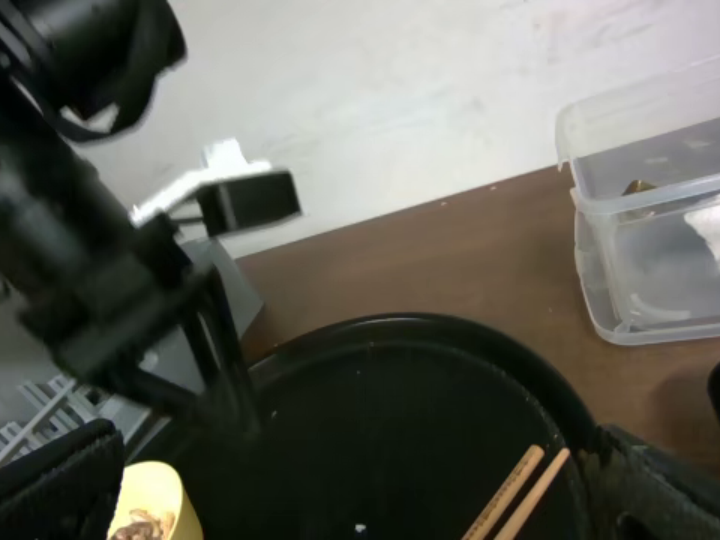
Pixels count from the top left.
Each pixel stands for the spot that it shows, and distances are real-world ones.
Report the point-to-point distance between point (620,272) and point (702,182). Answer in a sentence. Taking depth into account, point (620,272) and point (702,182) are 7.0 centimetres apart.
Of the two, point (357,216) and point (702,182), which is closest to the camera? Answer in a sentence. In this photo, of point (357,216) and point (702,182), the one closer to the camera is point (702,182).
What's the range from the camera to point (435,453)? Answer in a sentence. From the viewpoint of this photo, point (435,453) is 30.2 centimetres away.
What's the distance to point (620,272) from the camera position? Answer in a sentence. Measured from the camera, point (620,272) is 29.3 centimetres away.
